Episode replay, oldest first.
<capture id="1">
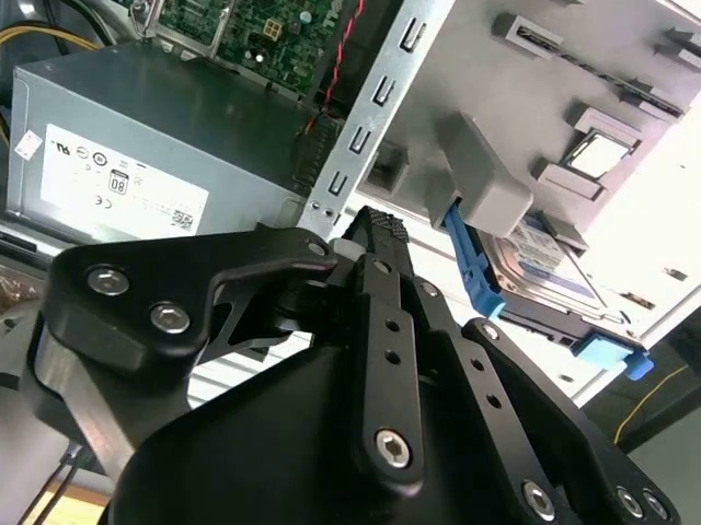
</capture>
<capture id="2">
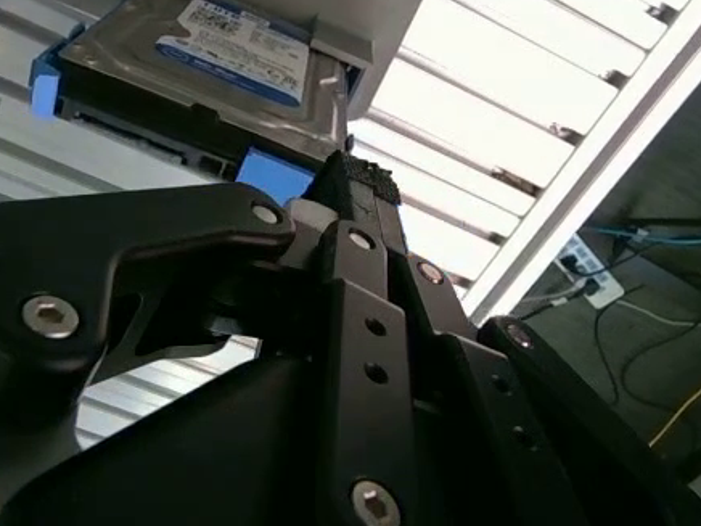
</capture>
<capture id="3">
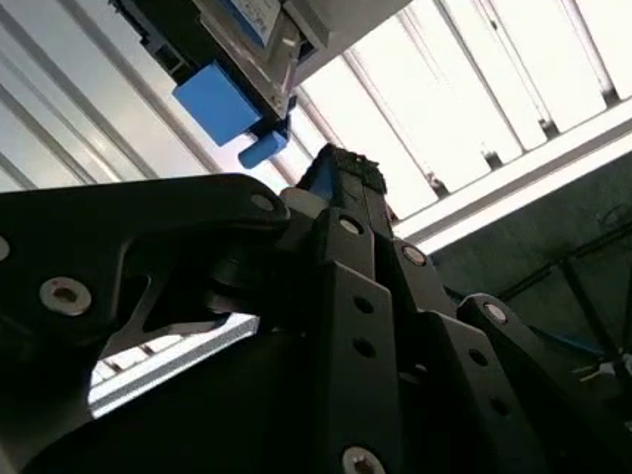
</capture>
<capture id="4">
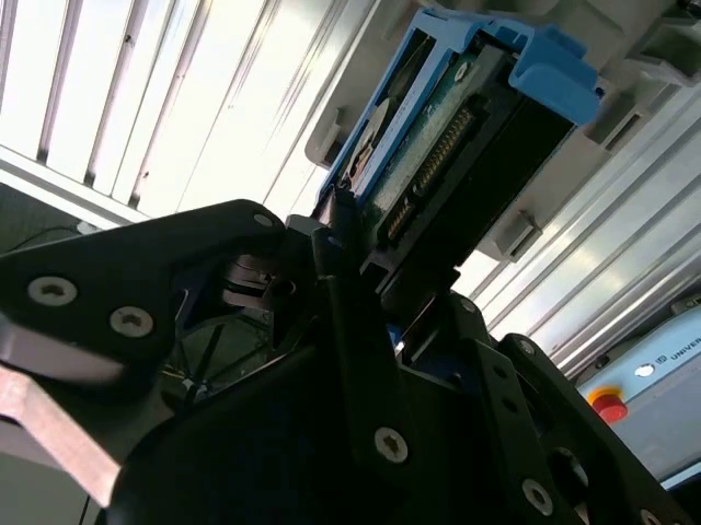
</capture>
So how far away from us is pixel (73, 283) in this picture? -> Close to 6.9cm.
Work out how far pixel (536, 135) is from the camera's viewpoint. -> Close to 9.6cm.
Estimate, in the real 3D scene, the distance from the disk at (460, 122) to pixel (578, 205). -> Estimated: 32.1cm.
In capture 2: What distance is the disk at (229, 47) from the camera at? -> Maybe 26.0cm.
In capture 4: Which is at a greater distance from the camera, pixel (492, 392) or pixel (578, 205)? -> Farther: pixel (578, 205)
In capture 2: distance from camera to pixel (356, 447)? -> 7.1cm, roughly.
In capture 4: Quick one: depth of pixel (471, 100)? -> Pixel (471, 100) sits about 10.0cm away.
